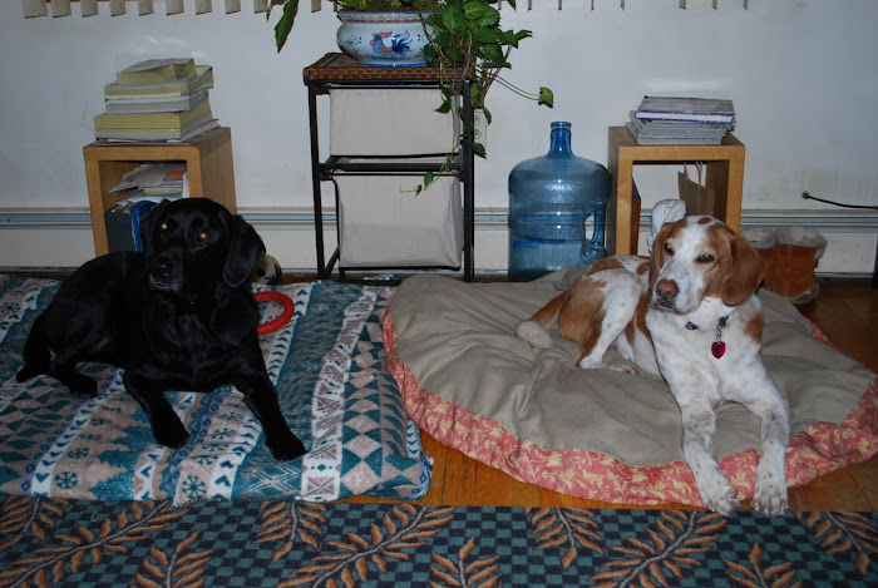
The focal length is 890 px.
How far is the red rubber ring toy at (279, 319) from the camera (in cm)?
334.0
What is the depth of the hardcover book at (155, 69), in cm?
356.6
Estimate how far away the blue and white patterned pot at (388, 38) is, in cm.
340.0
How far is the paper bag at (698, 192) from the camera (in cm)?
370.7
